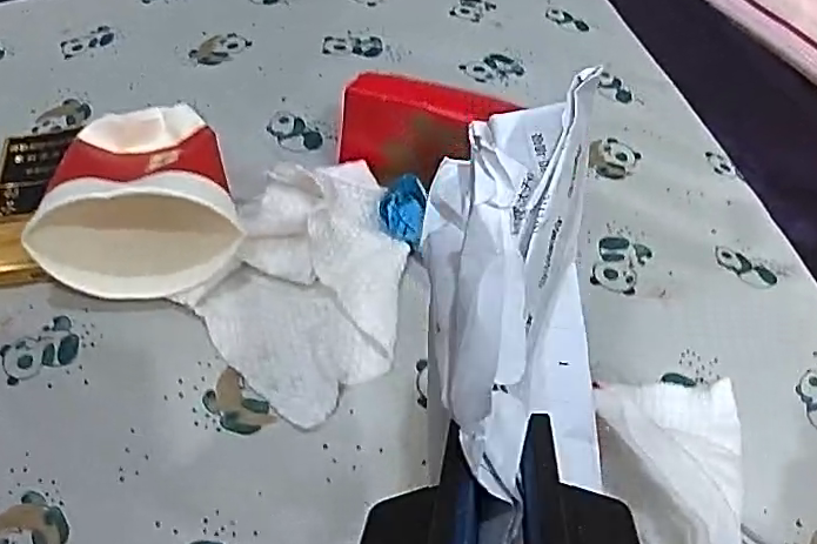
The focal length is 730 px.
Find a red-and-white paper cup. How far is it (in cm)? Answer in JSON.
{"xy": [139, 222], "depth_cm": 24.9}
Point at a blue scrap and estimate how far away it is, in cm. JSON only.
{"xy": [400, 210], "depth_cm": 30.0}
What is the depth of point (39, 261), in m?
0.23
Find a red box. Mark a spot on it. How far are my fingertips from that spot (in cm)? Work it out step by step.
Where the fingertips would meet: at (497, 437), depth ≈ 13.1 cm
Red box: at (415, 128), depth ≈ 30.3 cm
Forward = object depth − fingertip depth = 30.3 − 13.1 = 17.2 cm
Right of the fingertips ≈ -3.5 cm
Down from the fingertips ≈ -8.6 cm
Distance = √(forward² + right² + down²) = √(17.2² + (-3.5)² + (-8.6)²) = 19.5 cm
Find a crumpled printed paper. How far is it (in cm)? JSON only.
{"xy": [527, 240], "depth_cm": 12.8}
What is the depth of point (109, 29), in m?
0.39
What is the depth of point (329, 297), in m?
0.28
